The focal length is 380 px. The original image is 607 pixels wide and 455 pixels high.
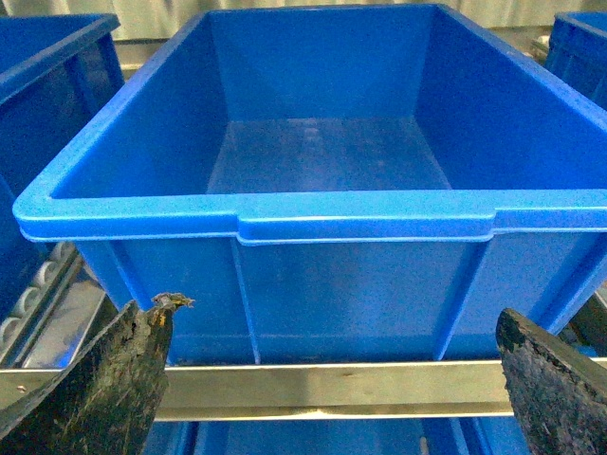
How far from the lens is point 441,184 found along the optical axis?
0.484 metres

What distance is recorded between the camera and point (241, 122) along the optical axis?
24.85 inches

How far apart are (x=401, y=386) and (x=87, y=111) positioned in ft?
1.631

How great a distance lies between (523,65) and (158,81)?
1.021 feet

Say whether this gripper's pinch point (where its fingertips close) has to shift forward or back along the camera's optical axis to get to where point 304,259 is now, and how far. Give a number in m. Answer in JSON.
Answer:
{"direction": "forward", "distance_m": 0.102}

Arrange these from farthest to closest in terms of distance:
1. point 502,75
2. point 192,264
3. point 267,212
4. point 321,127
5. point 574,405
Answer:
point 321,127, point 502,75, point 192,264, point 267,212, point 574,405

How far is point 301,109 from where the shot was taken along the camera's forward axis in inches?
24.65

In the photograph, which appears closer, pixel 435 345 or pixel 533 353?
pixel 533 353

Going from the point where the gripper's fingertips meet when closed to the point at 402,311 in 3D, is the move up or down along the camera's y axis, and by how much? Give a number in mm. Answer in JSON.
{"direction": "down", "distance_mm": 28}

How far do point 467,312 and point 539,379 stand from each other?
6.64 inches

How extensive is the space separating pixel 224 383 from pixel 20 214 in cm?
17.5

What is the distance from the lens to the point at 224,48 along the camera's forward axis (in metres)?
0.569

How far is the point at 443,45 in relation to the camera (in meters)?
0.502

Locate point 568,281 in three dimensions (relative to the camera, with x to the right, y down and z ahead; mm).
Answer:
(156, 29, 220)

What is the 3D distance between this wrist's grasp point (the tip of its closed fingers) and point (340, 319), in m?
0.150

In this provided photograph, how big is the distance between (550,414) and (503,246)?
135mm

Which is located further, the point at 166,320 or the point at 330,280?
the point at 330,280

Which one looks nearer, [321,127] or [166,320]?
[166,320]

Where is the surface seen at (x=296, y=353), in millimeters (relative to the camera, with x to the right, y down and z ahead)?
(-5, 88, 273)

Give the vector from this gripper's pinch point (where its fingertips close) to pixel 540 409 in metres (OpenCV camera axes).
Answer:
(0.044, 0.016, -0.019)

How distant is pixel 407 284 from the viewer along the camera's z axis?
219mm

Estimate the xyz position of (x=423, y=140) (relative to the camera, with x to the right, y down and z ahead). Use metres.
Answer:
(0.182, -0.136, 0.568)

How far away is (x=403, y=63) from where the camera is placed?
0.578 meters

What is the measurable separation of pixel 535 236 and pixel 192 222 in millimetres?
173

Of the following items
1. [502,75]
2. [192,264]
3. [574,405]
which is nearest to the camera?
[574,405]

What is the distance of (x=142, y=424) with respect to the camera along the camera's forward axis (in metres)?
0.086

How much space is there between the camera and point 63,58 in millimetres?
416
